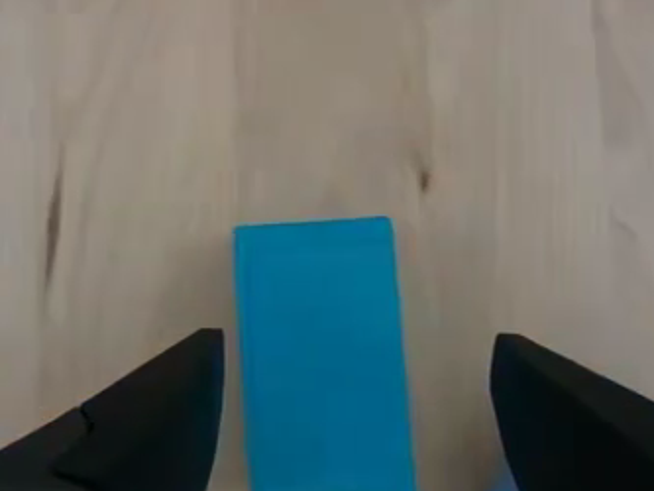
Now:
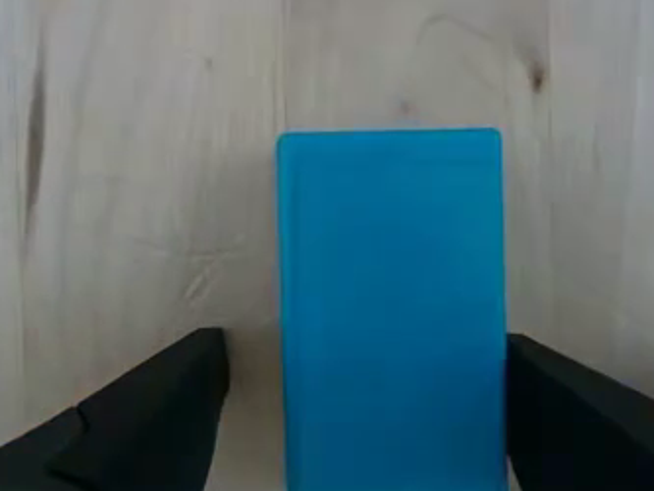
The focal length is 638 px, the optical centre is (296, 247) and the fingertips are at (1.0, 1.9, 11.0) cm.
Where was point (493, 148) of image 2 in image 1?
[388, 233]
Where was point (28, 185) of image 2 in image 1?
[46, 264]
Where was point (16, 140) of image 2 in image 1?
[38, 230]
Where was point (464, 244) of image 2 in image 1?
[365, 298]
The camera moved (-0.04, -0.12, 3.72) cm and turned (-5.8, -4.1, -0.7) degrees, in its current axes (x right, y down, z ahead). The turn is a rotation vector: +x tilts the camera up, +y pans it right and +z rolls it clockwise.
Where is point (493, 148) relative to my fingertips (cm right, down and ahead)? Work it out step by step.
Match in image 1: (388, 233)
Lens distortion: small
Corrected for the turn = (388, 233) rotated by (5.8, 4.1, 0.7) degrees = (437, 169)
Disparity in x = 437 - 493 = -56 px
Pixels from centre = 437 - 296 = 141 px
Depth = (focal length · move right - pixels from centre · move ahead) / disparity = (638 · (-0.04) - 141 · 3.72) / (-56) = (-25.52 - 524.52) / (-56) = -550.04 / (-56) = 9.8 cm
Right of the camera = (x - centre x) · depth / focal length = (493 - 296) · 9.8 / 638 = 3.0 cm
Down from the camera = (y - centre y) · depth / focal length = (148 - 247) · 9.8 / 638 = -1.5 cm
Offset = (right, down, depth) - fingertips = (3.0, -1.5, 9.8) - (1.0, 1.9, 11.0) = (2.0, -3.4, -1.2) cm
Would closing now pinch that exact spot? no
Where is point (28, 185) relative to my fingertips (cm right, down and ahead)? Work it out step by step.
Match in image 1: (46, 264)
Lens distortion: small
Corrected for the turn = (46, 264) rotated by (5.8, 4.1, 0.7) degrees = (97, 197)
Disparity in x = 97 - 28 = 69 px
Pixels from centre = 97 - 296 = -199 px
Depth = (focal length · move right - pixels from centre · move ahead) / disparity = (638 · (-0.04) - (-199) · 3.72) / 69 = (-25.52 - (-740.28)) / 69 = 714.76 / 69 = 10.4 cm
Right of the camera = (x - centre x) · depth / focal length = (28 - 296) · 10.4 / 638 = -4.4 cm
Down from the camera = (y - centre y) · depth / focal length = (185 - 247) · 10.4 / 638 = -1.0 cm
Offset = (right, down, depth) - fingertips = (-4.4, -1.0, 10.4) - (1.0, 1.9, 11.0) = (-5.4, -2.9, -0.6) cm
Would closing now pinch that exact spot? no
